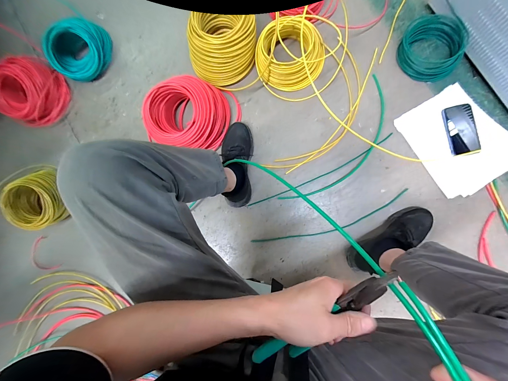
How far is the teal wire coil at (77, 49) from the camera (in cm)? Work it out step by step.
Endpoints: (42, 49), (112, 49)
Real span ≈ 25.2 cm
Span in pixels = 112 - 42 = 70 px
Focal length ≈ 210 px
Distance = focal length * real span / span in pixels = 210 * 25.2 / 70 = 75.6 cm
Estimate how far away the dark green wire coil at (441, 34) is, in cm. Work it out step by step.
Endpoints: (397, 47), (466, 47)
Real span ≈ 21.4 cm
Span in pixels = 466 - 397 = 69 px
Distance = focal length * real span / span in pixels = 210 * 21.4 / 69 = 65.1 cm
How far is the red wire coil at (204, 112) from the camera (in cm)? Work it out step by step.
Endpoints: (141, 112), (231, 112)
Real span ≈ 30.4 cm
Span in pixels = 231 - 141 = 90 px
Distance = focal length * real span / span in pixels = 210 * 30.4 / 90 = 70.9 cm
